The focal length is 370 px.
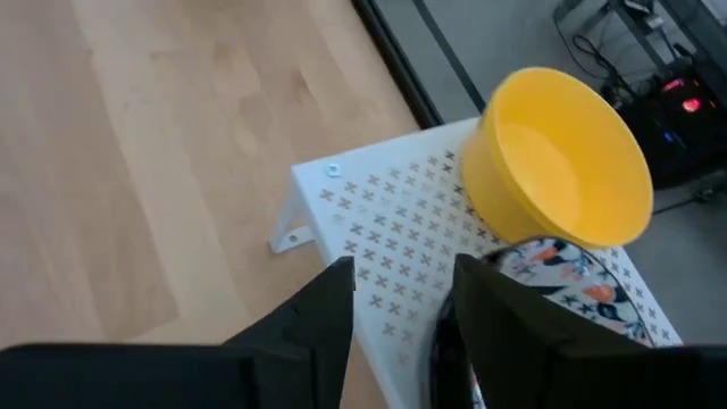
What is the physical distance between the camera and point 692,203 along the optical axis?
2.122m

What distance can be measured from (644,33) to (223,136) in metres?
2.612

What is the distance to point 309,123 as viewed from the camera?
38.5 cm

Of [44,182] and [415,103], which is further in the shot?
[415,103]

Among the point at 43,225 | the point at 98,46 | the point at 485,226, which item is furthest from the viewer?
the point at 98,46

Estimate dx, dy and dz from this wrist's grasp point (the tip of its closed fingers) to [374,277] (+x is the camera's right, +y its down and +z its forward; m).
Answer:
(-0.006, 0.020, 0.089)

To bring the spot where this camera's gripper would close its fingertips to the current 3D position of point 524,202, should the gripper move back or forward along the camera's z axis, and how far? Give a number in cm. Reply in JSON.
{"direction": "forward", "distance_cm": 8.5}

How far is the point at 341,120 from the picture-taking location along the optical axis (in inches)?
15.78

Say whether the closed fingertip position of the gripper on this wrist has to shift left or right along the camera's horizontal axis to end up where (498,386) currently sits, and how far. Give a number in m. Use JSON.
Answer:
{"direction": "right", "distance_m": 0.018}

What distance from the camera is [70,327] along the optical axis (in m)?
0.252

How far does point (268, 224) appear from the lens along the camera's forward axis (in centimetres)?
33.0

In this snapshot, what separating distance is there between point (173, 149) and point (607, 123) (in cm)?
34.3

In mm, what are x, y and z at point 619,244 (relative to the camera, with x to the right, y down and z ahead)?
(139, 21, 199)

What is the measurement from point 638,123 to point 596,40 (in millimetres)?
773

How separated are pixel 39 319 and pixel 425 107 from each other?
394 mm

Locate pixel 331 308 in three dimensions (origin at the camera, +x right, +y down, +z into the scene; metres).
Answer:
(-0.007, 0.020, 0.072)

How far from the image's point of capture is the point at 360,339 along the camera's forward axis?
191 millimetres

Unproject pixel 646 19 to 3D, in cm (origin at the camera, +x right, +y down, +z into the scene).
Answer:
(164.7, -109.5, 213.2)

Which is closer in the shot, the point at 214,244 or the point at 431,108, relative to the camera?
the point at 214,244

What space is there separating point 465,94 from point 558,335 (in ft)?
6.091

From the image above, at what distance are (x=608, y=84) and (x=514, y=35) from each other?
0.655 m

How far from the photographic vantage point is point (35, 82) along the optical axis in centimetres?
30.4

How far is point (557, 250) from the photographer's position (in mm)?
168

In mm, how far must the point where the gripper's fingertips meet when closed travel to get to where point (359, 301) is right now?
89

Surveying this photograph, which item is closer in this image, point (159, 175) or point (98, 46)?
point (159, 175)

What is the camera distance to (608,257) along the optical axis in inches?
10.63

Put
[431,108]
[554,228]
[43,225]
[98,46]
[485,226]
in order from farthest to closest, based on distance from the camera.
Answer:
[431,108] → [98,46] → [43,225] → [485,226] → [554,228]
